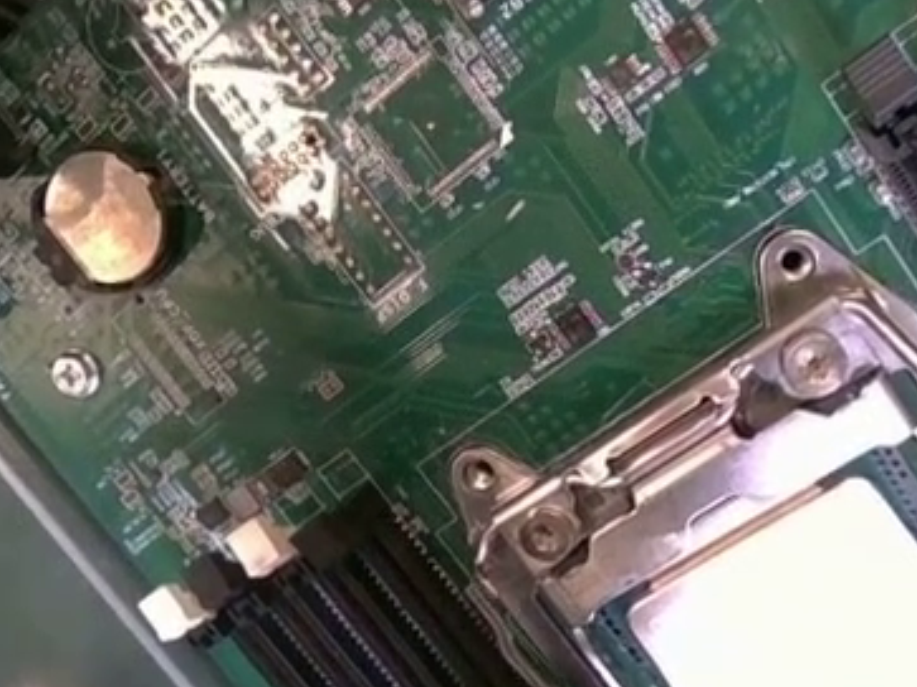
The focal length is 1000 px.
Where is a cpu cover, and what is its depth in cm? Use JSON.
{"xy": [789, 450], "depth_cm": 13.8}
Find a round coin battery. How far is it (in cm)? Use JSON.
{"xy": [102, 215], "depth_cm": 15.0}
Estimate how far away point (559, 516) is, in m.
0.150
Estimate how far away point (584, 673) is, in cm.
16.0
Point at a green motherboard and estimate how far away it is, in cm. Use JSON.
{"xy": [531, 190], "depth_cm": 14.1}
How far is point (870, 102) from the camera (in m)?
0.112
